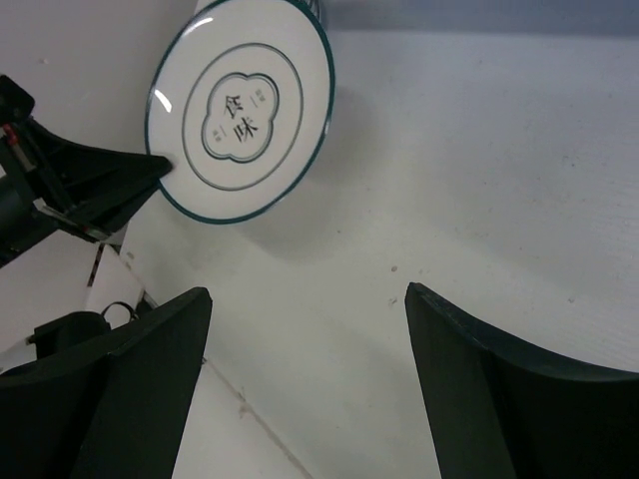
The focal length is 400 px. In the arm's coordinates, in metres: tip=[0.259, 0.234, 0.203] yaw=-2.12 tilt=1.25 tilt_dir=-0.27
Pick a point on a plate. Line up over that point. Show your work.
Plate: at (243, 92)
Going straight down, the gripper lands at: (479, 318)
Offset right in the image ≈ -0.112 m
Offset up in the image ≈ 0.172 m
Image right, in the arm's axes = (cos(yaw), sin(yaw)) = (cos(-2.12), sin(-2.12)) = (-0.522, -0.853)
Image up, in the arm's axes = (-sin(yaw), cos(yaw)) = (0.853, -0.522)
Move = offset right · image right + offset up · image up = -0.112 · (-0.522, -0.853) + 0.172 · (0.853, -0.522) = (0.205, 0.006) m
Target = tip + move = (0.259, 0.234) + (0.205, 0.006) = (0.464, 0.240) m
Distance to move = √(0.205² + 0.006²) = 0.205 m
Lined up already (within 0.02 m)? 0.205 ≥ 0.02, so no
